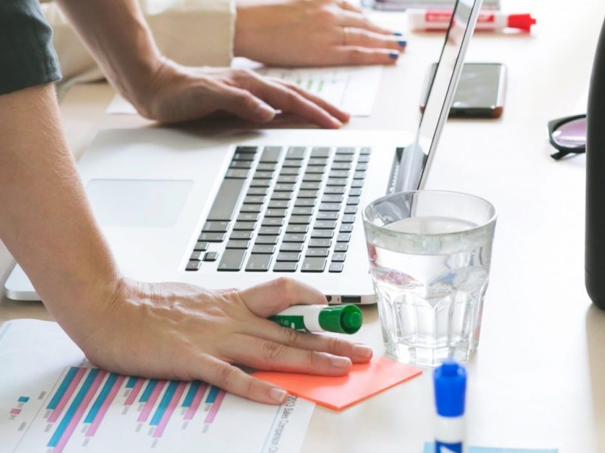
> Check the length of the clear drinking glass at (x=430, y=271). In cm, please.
around 10.9 cm
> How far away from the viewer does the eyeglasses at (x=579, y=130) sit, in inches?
around 52.0 in
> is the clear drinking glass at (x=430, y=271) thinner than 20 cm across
yes
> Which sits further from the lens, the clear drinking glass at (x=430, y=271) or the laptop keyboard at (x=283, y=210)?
the laptop keyboard
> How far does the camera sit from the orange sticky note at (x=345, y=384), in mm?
around 953 mm
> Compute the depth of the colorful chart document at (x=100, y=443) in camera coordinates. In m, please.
around 0.890 m
